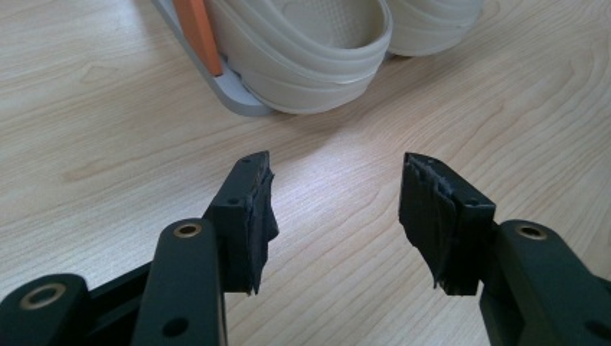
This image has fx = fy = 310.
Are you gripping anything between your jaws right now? No, the space between my jaws is empty.
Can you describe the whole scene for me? Two beige clog-like shoes sit at the top of the view, one of them beside a grey piece with an orange part. The surface below is pale and wood-grained. Your two black gripper jaws reach in from the bottom with an empty gap between them.
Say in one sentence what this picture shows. Your open black gripper is over a light wood-grain surface, with two beige foam clogs near the top of the view.
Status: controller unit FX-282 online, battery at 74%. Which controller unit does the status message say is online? The controller unit online is FX-282.
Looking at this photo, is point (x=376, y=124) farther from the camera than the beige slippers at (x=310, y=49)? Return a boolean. true
